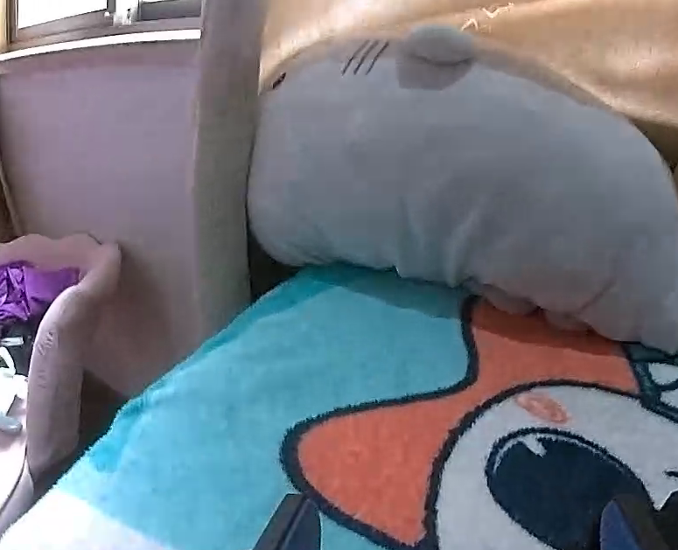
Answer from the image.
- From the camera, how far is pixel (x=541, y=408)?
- It's roughly 0.321 m from the lens.
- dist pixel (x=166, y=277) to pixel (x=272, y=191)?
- Roughly 0.511 m in a straight line.
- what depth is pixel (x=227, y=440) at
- Roughly 0.294 m from the viewpoint.
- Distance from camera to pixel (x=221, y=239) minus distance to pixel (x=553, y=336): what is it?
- It's 0.092 m deeper.
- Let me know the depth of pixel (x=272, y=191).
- It's 0.442 m away.
